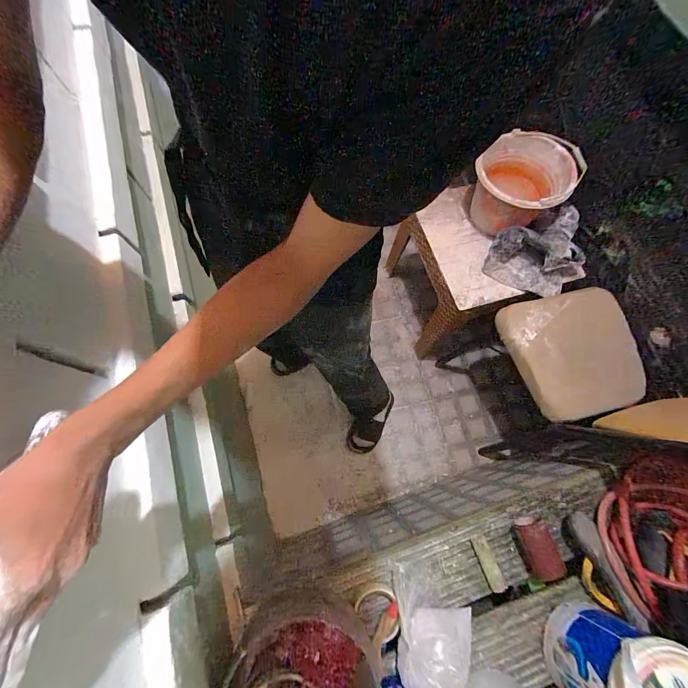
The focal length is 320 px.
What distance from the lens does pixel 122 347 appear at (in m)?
0.531

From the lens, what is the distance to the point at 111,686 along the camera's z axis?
0.362m

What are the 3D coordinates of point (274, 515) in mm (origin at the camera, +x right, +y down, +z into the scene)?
(-244, 613, 1110)

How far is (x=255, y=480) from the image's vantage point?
3.781 ft

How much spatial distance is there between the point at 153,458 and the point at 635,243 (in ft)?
4.024

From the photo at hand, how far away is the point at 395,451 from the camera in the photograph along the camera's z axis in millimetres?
1241

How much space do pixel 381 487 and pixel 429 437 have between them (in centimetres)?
26.9

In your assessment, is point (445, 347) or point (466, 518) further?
point (445, 347)

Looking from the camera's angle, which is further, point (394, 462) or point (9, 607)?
point (394, 462)

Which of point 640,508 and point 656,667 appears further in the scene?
point 640,508

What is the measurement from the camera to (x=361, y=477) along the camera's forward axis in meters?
1.200

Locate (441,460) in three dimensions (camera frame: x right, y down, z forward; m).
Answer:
(0.382, 0.458, 1.221)

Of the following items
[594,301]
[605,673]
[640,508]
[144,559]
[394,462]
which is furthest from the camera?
[394,462]

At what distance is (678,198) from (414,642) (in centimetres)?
113.1

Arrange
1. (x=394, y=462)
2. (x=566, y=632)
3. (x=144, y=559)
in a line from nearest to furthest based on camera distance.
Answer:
1. (x=144, y=559)
2. (x=566, y=632)
3. (x=394, y=462)

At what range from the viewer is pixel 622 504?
664 millimetres

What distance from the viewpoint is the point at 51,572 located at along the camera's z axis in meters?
0.211

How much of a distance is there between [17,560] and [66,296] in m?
0.388

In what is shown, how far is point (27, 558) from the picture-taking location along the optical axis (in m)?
0.205

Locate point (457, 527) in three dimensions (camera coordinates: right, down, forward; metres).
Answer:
(0.251, 0.408, 0.691)

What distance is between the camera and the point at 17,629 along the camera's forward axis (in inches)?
8.30

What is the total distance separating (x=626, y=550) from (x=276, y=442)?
1.024m

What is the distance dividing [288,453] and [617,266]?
122.5 centimetres
